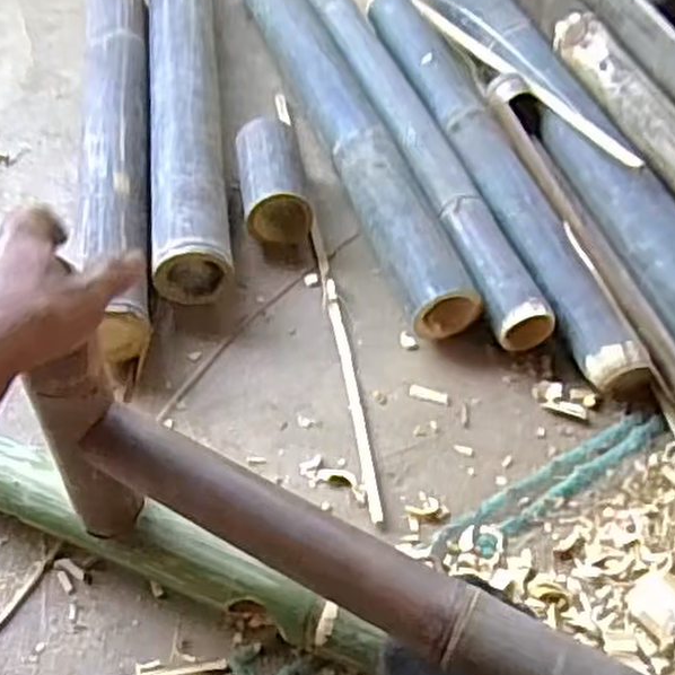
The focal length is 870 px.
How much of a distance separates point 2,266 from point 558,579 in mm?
530

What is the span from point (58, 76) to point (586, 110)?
0.65 metres

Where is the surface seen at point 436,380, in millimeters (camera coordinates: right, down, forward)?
(97, 45, 875)

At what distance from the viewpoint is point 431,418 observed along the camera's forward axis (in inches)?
33.39

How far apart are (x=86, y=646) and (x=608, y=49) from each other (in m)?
0.82

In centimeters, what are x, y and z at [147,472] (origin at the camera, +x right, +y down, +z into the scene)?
(-12.6, 8.9, 56.3)

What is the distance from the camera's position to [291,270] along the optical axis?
3.181ft

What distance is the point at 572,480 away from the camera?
80.5 cm

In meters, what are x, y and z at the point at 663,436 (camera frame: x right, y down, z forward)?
(0.302, 0.094, 0.834)

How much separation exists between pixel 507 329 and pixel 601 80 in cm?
32.9

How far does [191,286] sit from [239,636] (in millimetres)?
362

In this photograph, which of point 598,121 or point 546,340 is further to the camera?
point 598,121

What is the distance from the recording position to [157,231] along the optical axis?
2.983 feet

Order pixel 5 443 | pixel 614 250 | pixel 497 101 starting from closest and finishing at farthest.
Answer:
pixel 5 443, pixel 614 250, pixel 497 101

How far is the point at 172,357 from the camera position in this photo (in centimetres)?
88.5

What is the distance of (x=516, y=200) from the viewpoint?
94.4 centimetres

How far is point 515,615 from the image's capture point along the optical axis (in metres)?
0.50

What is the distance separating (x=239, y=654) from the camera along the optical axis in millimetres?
697

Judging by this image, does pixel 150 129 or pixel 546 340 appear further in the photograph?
pixel 150 129

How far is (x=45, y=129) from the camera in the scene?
1.09 meters

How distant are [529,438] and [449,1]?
0.61 meters

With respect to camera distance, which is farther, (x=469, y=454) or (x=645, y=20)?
(x=645, y=20)

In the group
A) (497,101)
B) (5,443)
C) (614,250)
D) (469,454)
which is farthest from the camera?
(497,101)
